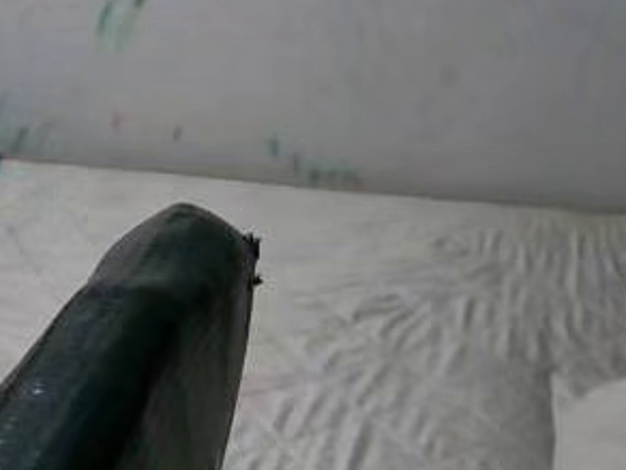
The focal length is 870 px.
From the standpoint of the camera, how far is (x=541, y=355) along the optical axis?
940 mm

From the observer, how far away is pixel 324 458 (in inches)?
31.09

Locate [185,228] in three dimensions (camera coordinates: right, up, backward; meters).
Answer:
(-0.013, 0.001, -0.093)

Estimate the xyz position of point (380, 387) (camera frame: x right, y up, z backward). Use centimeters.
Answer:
(7.1, -15.5, -89.4)

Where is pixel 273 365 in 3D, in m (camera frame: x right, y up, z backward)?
(-0.038, -0.138, -0.940)

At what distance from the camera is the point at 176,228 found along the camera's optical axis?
0.304 feet

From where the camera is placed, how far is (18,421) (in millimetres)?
64

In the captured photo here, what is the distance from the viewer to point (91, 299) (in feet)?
0.254

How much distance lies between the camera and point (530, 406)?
2.797ft

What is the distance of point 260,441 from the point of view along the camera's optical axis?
817 mm

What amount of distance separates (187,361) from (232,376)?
0.066 ft

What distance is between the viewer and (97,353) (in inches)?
2.76

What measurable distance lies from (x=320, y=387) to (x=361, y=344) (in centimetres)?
9.8

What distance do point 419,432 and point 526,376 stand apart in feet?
0.507

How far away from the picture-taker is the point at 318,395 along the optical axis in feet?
2.903
